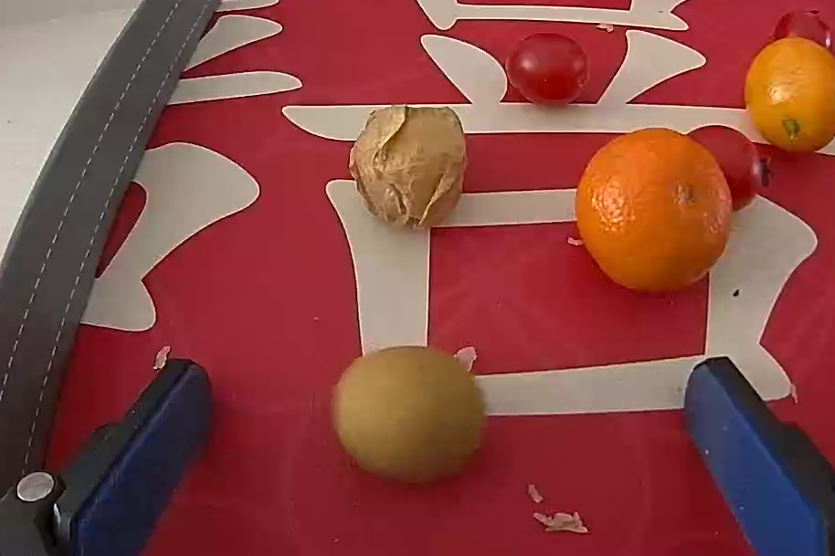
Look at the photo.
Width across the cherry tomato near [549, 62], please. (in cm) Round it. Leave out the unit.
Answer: 2
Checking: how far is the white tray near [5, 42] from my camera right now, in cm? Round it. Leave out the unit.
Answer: 18
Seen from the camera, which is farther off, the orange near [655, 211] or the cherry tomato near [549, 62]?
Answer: cherry tomato
